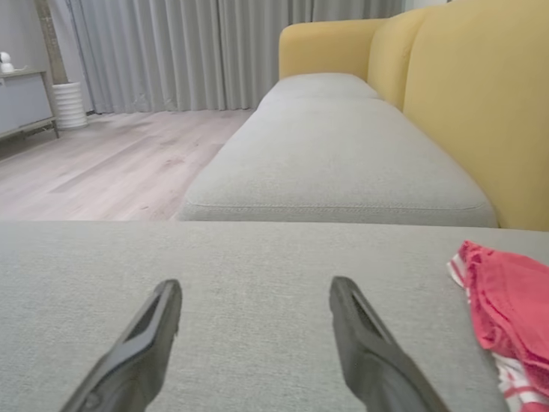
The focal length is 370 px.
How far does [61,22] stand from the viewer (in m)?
3.503

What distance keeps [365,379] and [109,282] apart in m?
0.305

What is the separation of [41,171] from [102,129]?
3.976 feet

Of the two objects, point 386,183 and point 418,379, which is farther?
point 386,183

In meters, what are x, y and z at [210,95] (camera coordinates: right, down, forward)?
(-0.648, -1.088, 3.823)

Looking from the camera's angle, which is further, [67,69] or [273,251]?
[67,69]

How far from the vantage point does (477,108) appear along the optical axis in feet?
2.628

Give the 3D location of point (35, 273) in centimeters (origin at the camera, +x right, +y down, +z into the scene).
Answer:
(-24.3, 6.7, 35.2)

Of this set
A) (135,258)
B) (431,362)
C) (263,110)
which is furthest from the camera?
(263,110)

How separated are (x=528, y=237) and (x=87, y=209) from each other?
1540mm

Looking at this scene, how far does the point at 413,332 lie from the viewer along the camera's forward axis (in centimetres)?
26.8

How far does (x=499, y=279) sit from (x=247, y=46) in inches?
145.98

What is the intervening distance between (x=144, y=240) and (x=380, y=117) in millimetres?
899

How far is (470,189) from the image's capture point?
654 mm

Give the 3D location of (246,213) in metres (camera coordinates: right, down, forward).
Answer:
(-0.049, 0.014, 0.628)

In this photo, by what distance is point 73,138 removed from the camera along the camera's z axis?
2.899m

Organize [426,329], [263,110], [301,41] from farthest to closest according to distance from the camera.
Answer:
[301,41]
[263,110]
[426,329]

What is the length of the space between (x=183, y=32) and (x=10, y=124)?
73.24 inches

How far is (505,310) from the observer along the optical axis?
0.251m

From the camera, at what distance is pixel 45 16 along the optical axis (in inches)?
120.52

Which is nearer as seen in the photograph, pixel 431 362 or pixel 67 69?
pixel 431 362

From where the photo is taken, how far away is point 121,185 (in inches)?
71.27

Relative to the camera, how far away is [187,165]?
2.063 metres
